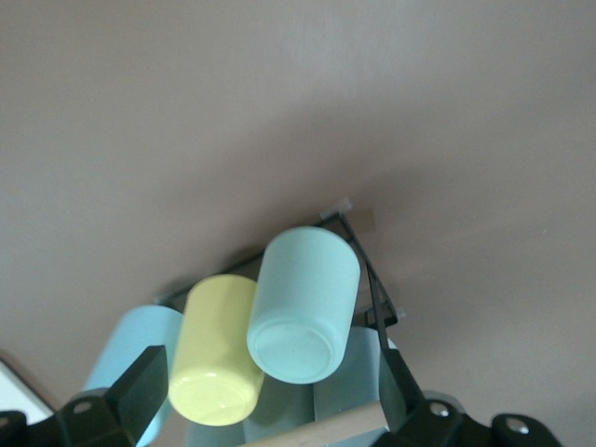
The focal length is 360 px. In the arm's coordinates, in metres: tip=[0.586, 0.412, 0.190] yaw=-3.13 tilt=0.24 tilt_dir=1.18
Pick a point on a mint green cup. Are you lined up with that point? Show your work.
Mint green cup: pixel (304, 306)
Where the gripper would land: (287, 305)
Offset right in the image ≈ 0.010 m
Offset up in the image ≈ -0.001 m
Image right, in the arm's axes = (cos(yaw), sin(yaw)) = (cos(-3.13), sin(-3.13)) = (-1.000, -0.012)
Image up, in the arm's axes = (-sin(yaw), cos(yaw)) = (0.012, -1.000)
Move = offset right * image right + offset up * image up = 0.010 * (-1.000, -0.012) + (-0.001) * (0.012, -1.000) = (-0.010, 0.001) m
New position = tip + move = (0.586, 0.412) + (-0.010, 0.001) = (0.576, 0.413) m
Length of the move = sqrt((-0.010)^2 + 0.001^2) = 0.010 m
Lined up (within 0.02 m)? 0.010 < 0.02, so yes
